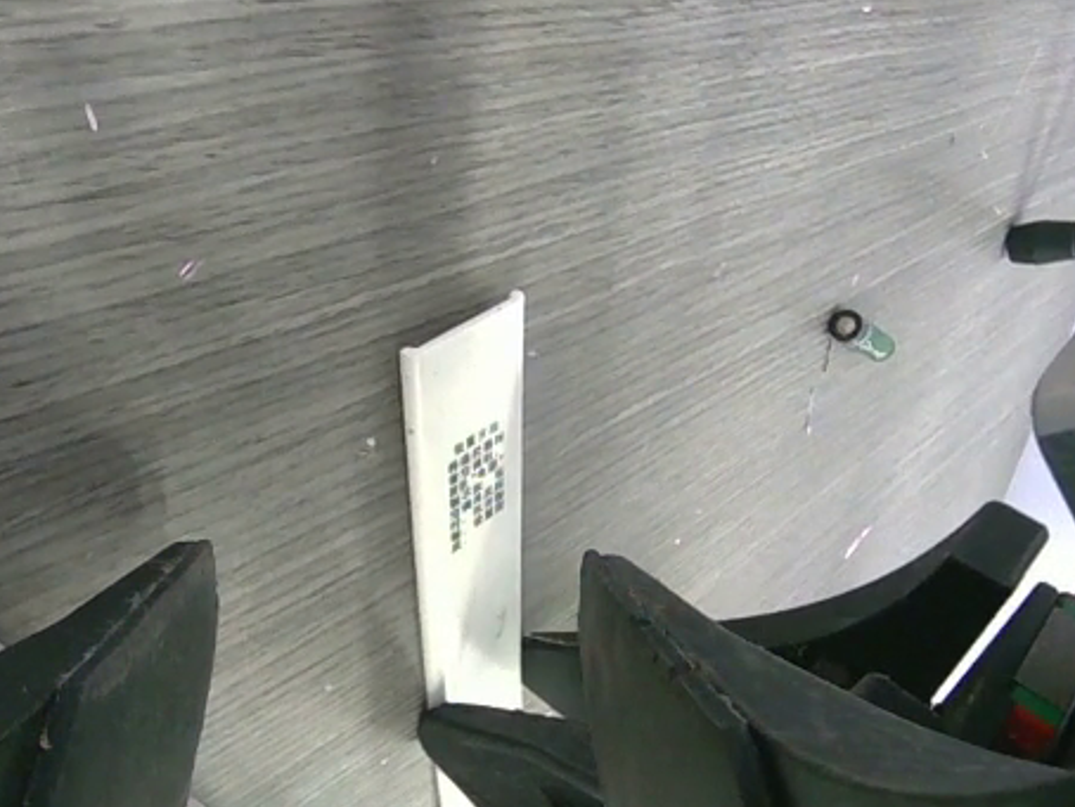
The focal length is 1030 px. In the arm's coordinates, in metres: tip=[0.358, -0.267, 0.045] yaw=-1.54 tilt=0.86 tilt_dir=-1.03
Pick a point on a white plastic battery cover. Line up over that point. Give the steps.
White plastic battery cover: pixel (462, 370)
Spot straight below the gripper: (261, 489)
Gap right in the picture ~ 0.046 m
Gap up in the picture ~ 0.007 m
Picture right, in the arm's axes = (cos(yaw), sin(yaw)) = (cos(-1.54), sin(-1.54)) = (0.031, -1.000)
Picture up, in the arm's axes = (-sin(yaw), cos(yaw)) = (1.000, 0.031)
Move = gap right * picture right + gap up * picture up = 0.046 * (0.031, -1.000) + 0.007 * (1.000, 0.031) = (0.008, -0.046) m
New position = tip + move = (0.358, -0.267) + (0.008, -0.046) = (0.366, -0.313) m
Length of the move = sqrt(0.008**2 + (-0.046)**2) = 0.047 m
Lined up to begin with (within 0.02 m)? 0.047 >= 0.02, so no
